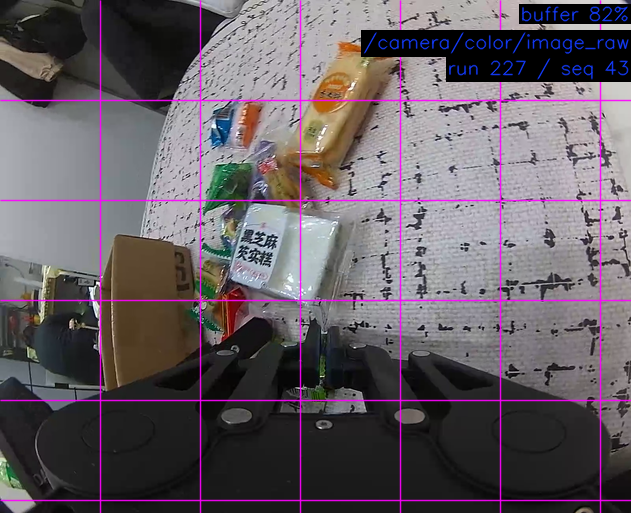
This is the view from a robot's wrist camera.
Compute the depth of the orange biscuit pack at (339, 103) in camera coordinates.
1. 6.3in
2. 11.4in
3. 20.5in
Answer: 1.
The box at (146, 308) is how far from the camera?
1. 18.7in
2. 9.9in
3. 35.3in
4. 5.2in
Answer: 2.
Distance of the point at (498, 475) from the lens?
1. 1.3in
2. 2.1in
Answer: 1.
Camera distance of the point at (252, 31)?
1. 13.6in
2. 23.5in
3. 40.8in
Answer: 1.
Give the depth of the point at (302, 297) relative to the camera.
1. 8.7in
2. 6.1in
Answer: 2.
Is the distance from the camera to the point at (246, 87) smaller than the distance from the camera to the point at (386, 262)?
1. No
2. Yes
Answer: 1.
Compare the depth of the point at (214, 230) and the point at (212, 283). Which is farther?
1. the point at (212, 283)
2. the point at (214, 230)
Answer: 2.
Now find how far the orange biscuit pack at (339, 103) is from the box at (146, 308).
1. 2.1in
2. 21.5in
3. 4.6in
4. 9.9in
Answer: 4.
